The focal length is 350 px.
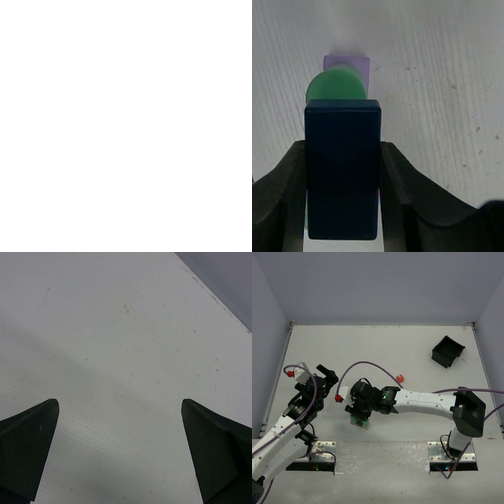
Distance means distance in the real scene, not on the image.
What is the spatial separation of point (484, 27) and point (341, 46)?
0.331 ft

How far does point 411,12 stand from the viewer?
239 millimetres

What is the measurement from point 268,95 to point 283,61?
0.028 m

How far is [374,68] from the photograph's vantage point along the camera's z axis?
0.248m

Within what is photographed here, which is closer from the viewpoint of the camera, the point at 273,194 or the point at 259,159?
the point at 273,194

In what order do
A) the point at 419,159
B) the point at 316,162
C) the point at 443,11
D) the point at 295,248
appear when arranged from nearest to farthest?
1. the point at 295,248
2. the point at 316,162
3. the point at 443,11
4. the point at 419,159

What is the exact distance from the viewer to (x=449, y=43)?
245 millimetres

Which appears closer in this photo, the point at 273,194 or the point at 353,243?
the point at 273,194

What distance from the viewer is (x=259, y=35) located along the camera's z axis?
0.775 ft

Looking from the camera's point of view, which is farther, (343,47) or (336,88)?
(343,47)

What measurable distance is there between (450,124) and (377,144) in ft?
0.427

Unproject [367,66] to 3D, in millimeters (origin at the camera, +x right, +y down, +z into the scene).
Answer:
(-7, -39, 225)

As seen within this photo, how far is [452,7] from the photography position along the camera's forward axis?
0.786 feet

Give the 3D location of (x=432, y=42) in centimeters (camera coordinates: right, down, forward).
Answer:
(3.8, -5.9, 24.5)

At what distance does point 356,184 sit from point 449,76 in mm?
137

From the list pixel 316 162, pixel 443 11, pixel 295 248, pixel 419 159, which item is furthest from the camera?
pixel 419 159

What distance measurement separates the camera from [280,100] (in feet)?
0.812

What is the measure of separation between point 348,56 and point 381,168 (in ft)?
0.489

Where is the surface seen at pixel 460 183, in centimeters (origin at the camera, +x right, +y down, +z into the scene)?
(6.1, 4.2, 27.0)

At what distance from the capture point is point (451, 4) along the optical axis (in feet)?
0.785

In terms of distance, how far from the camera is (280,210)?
0.078m

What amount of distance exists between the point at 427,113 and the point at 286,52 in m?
0.111

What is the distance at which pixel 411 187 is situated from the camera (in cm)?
9.3
